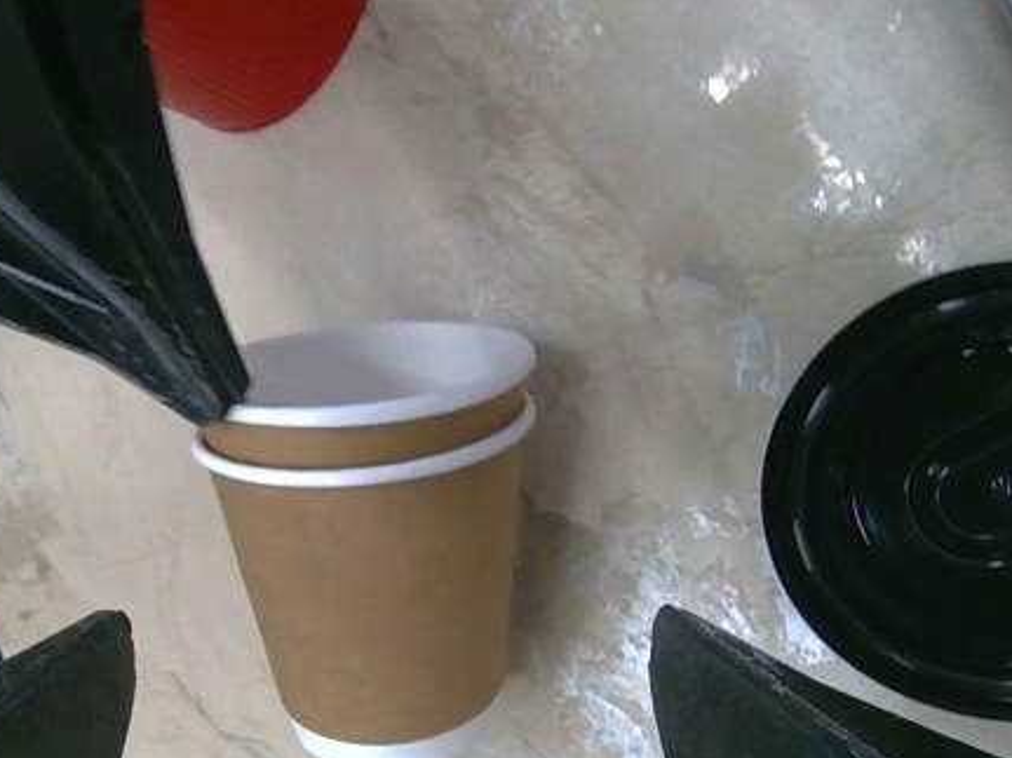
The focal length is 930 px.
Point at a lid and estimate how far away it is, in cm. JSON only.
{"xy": [949, 456], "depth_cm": 19.6}
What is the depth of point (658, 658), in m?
0.143
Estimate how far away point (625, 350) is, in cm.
26.0
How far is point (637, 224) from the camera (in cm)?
25.7
